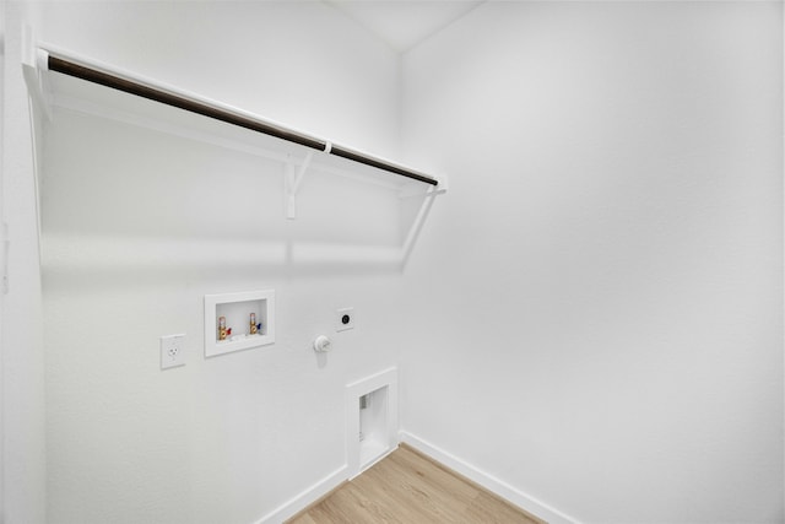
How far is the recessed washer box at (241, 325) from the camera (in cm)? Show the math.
Edges: (203, 323), (275, 323)
Real size ≈ 29.3 cm
Size in pixels = 275 - 203 = 72 px
Focal length ≈ 290 px
Depth = focal length * real size / size in pixels = 290 * 29.3 / 72 = 118.0 cm
